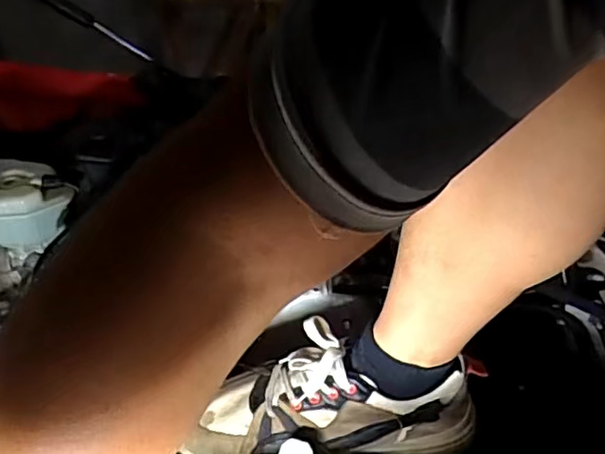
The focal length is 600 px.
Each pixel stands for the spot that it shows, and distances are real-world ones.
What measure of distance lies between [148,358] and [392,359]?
29.8 centimetres

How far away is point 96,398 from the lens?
193 mm

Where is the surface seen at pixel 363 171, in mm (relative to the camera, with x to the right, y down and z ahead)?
(18, -17, 178)

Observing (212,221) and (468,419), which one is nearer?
(212,221)

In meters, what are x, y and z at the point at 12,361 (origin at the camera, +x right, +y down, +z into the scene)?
(-0.094, 0.043, 0.195)

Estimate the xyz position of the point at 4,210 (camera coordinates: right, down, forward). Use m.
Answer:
(-0.308, -0.017, 0.626)

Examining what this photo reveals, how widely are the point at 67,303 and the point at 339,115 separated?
4.10 inches

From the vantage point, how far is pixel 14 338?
0.195 m

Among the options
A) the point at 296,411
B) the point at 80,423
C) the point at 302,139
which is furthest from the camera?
the point at 296,411

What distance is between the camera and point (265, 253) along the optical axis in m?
0.193

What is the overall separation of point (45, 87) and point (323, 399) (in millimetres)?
704

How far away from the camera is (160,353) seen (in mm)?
195

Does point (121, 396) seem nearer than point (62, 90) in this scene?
Yes

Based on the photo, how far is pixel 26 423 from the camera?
0.195m

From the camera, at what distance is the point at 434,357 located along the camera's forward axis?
1.504 feet

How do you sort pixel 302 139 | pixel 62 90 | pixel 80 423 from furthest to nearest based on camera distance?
1. pixel 62 90
2. pixel 80 423
3. pixel 302 139

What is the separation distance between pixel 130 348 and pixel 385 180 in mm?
97

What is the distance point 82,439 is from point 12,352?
3.6 cm

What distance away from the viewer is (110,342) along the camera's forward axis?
0.628ft

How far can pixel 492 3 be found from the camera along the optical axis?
157mm

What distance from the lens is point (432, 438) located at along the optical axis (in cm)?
50.6

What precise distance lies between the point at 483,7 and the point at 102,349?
0.151m

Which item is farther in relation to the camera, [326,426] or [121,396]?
[326,426]
